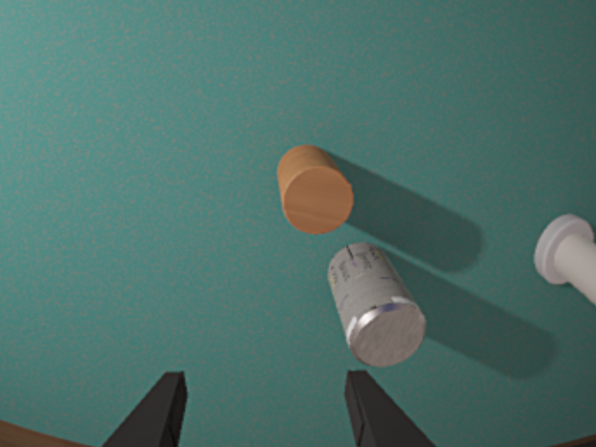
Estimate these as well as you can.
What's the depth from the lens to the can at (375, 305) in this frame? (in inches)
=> 12.1 in
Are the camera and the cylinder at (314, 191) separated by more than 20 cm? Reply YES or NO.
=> YES
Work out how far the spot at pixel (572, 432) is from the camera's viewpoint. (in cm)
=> 63.4 cm
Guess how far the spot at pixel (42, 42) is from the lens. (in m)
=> 0.307 m
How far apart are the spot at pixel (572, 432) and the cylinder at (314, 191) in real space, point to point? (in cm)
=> 79.8 cm
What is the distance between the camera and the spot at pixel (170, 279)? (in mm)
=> 412 mm
